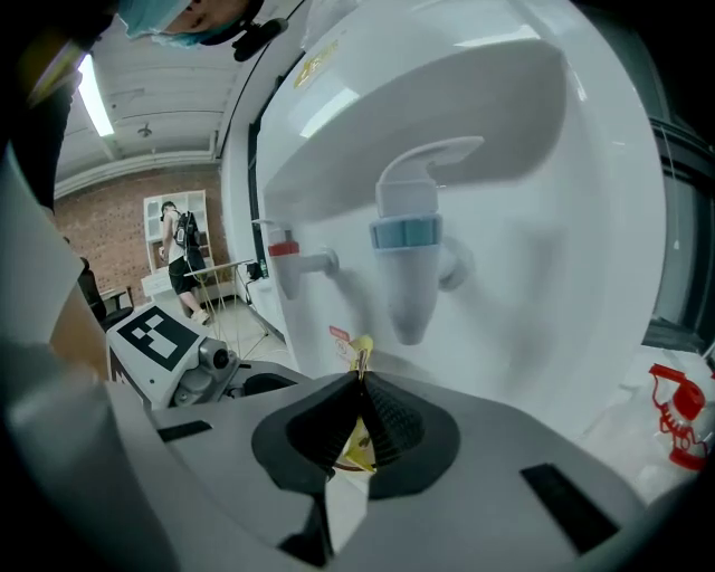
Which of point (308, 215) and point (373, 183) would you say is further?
point (308, 215)

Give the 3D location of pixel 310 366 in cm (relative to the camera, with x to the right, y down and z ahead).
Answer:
(-7.7, 12.4, 23.9)

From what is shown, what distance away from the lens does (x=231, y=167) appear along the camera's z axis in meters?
1.699

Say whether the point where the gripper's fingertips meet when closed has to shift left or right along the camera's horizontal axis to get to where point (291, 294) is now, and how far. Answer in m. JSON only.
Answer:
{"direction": "left", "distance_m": 0.054}

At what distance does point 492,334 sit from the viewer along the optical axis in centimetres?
7.9

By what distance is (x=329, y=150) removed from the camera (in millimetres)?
103

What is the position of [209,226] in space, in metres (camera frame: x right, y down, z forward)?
(-2.773, -1.107, 2.390)

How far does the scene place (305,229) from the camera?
0.179 meters

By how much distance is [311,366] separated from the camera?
23.8cm

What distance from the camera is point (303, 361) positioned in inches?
9.28

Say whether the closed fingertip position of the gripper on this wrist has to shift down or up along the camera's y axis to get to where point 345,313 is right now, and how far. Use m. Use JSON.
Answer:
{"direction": "up", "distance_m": 0.026}

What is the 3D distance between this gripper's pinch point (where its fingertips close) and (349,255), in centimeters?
8.9

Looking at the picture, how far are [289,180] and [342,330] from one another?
16.4cm

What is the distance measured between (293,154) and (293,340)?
22.3 centimetres

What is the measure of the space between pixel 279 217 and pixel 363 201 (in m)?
0.118

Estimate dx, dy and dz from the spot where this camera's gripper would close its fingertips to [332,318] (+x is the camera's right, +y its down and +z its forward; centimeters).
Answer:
(-2.5, -1.6, 8.0)

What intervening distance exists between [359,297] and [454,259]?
0.283 ft

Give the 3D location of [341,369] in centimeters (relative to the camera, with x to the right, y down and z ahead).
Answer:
(-2.4, 10.6, 20.2)

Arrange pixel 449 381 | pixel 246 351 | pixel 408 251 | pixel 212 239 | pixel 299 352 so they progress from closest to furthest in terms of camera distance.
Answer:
pixel 408 251 < pixel 449 381 < pixel 299 352 < pixel 246 351 < pixel 212 239

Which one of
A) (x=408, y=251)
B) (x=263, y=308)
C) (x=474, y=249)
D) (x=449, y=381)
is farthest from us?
(x=263, y=308)

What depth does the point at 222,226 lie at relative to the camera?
2.542m

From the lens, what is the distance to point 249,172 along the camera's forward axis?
182.6 centimetres

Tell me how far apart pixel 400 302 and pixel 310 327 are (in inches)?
7.57

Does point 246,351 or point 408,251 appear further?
point 246,351

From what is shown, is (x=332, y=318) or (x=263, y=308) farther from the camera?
(x=263, y=308)

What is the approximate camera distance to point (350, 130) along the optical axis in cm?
8.4

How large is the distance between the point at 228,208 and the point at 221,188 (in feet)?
3.230
